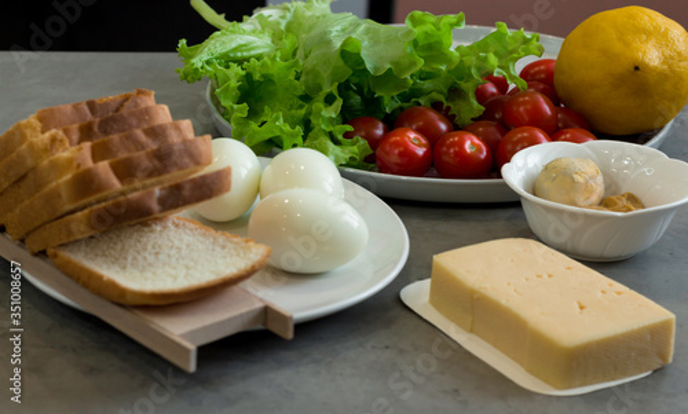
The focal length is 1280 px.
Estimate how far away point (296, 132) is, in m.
0.759
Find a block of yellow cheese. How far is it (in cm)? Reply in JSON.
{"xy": [551, 312], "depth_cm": 56.9}
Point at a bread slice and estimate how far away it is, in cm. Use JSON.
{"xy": [158, 260], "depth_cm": 58.3}
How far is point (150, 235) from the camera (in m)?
0.599
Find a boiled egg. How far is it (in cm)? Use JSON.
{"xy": [307, 230], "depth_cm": 61.1}
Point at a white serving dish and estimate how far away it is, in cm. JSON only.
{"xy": [428, 182], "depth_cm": 73.4}
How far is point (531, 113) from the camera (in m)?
0.788
